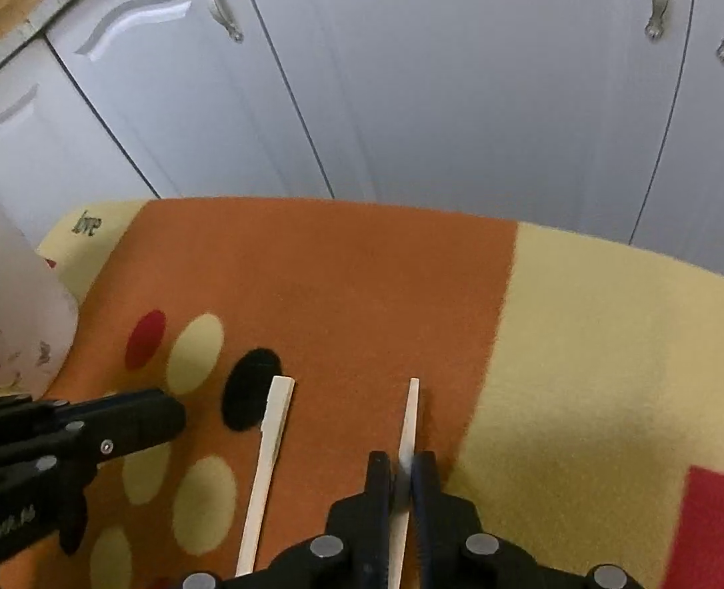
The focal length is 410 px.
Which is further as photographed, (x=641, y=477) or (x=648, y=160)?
(x=648, y=160)

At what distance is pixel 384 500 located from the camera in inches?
3.53

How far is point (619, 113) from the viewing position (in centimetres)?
33.4

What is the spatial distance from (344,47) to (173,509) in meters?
0.46

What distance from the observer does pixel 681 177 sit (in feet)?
1.14

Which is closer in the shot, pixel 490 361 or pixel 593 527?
pixel 593 527

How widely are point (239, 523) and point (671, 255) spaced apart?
0.57m

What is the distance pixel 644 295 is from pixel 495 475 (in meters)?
0.10

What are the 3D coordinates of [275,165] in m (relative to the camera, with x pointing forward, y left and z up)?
(0.634, 0.141, 0.210)

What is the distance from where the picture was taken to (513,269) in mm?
164

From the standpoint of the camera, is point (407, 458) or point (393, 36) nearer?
point (407, 458)

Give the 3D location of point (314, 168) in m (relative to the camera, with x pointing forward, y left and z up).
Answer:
(0.611, 0.074, 0.195)

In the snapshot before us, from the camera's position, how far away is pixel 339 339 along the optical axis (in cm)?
16.7

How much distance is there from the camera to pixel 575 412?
125 millimetres

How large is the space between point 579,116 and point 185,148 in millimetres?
624

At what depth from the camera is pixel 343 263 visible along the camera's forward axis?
189mm

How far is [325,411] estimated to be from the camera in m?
0.15

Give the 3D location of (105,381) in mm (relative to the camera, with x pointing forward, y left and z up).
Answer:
(193, 144, -42)

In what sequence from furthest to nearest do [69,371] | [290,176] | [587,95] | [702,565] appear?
[290,176], [587,95], [69,371], [702,565]

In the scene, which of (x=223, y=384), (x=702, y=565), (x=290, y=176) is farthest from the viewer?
(x=290, y=176)

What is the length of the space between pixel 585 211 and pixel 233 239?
43.4cm

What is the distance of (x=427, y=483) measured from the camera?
3.80 inches

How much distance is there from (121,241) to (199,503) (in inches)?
8.21
